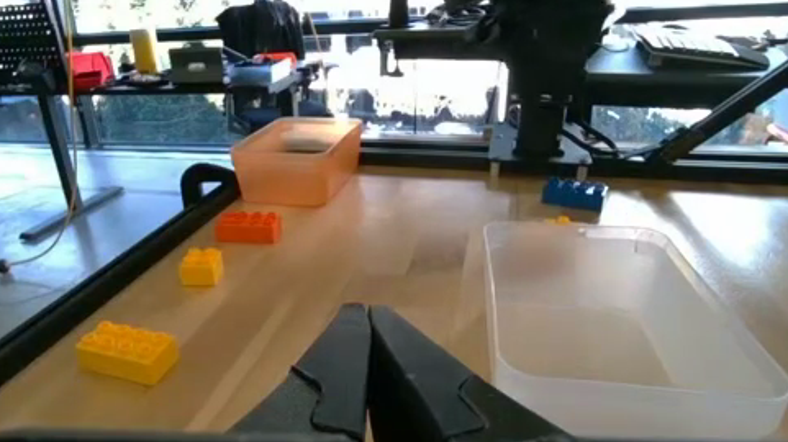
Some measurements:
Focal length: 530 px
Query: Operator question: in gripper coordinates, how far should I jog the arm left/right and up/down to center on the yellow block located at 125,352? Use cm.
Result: Left 14.3 centimetres; down 14.2 centimetres.
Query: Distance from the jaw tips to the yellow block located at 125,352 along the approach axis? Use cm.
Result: 21.8 centimetres.
